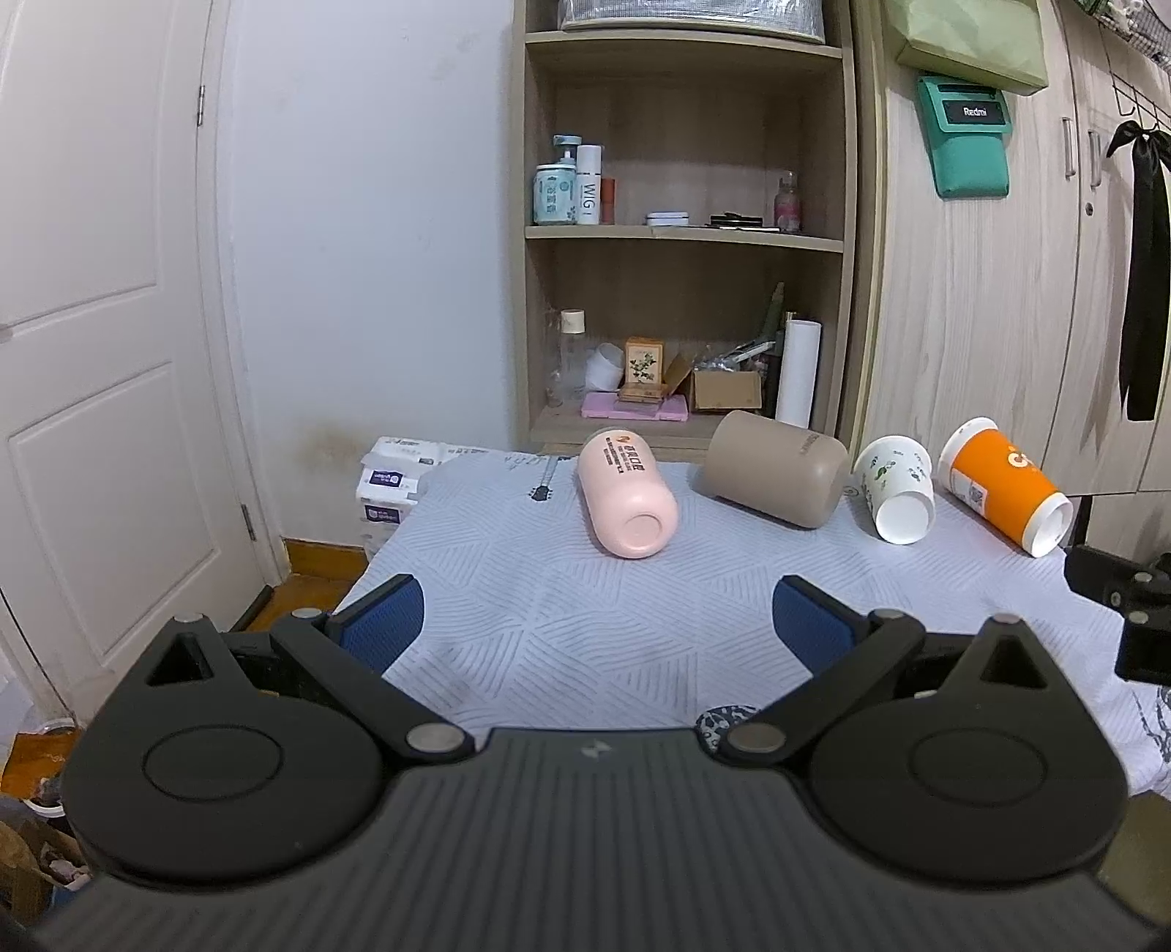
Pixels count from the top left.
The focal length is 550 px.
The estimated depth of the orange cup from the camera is 40.3cm.
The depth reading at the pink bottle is 36.3cm.
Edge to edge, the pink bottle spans 5.6cm.
